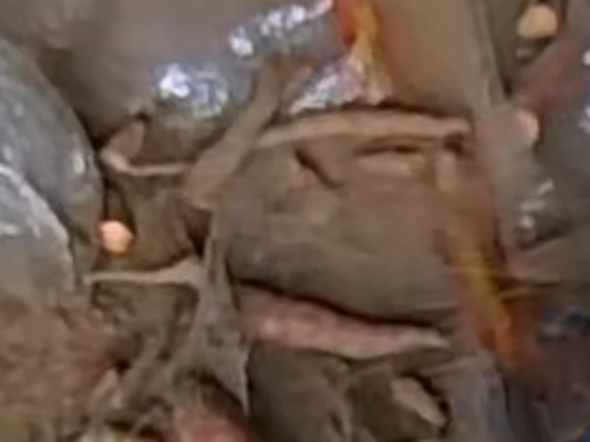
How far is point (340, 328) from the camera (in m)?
0.493
